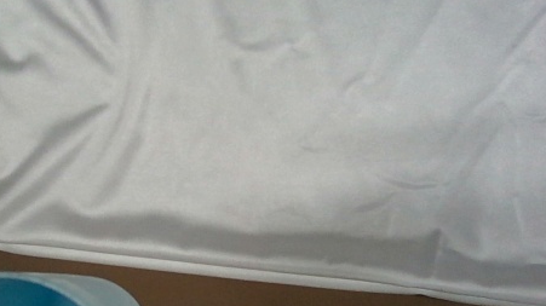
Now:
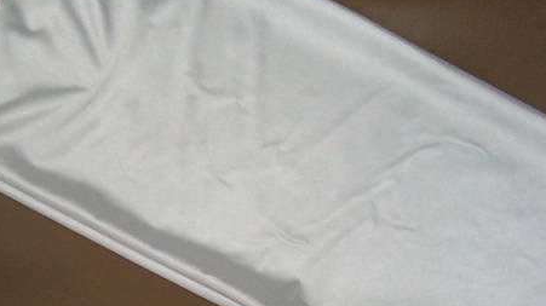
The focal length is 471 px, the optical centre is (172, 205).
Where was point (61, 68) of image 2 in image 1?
[70, 91]
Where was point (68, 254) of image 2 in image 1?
[165, 297]
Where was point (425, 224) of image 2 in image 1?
out of view
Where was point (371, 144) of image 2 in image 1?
[477, 32]
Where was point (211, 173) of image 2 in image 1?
[293, 145]
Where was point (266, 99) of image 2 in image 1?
[328, 29]
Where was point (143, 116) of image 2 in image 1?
[188, 110]
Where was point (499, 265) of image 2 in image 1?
out of view
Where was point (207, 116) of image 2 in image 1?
[263, 79]
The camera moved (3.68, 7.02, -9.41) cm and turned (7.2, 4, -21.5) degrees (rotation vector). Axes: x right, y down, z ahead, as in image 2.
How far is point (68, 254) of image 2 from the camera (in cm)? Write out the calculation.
Match in image 1: (165, 297)
Lens distortion: small
With the camera's turn undone = (165, 297) rotated by (-7.2, -4, 21.5) degrees = (86, 344)
Shift in y = 344 - 254 = 90 px
Pixels from centre = 344 - 205 = 139 px
Depth = (focal length × move down - pixels from centre × move ahead) / shift = (471 × 7.02 - 139 × (-9.41)) / 90 = (3306.42 - (-1307.99)) / 90 = 4614.41 / 90 = 51.3 cm
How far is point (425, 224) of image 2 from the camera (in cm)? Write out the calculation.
Match in image 1: out of view, so can't triangulate
Depth by eye ≈ 51.0 cm
